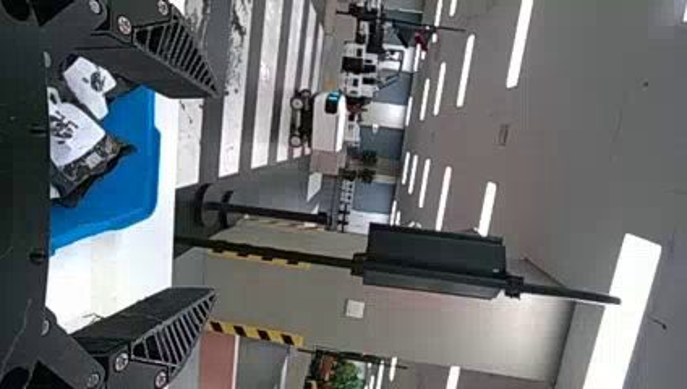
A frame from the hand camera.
Less than 0.3 meters from the camera: is that where the spot at (135,235) is? Return a boolean.
Answer: false
Need the farther of the spot at (415,234) and the spot at (640,112) from the camera.
Answer: the spot at (640,112)
What distance separates the spot at (475,114) from the camera?
Answer: 5.58 meters
Estimate the real-world distance between the spot at (658,76) and the spot at (135,235).
Answer: 2.72 meters
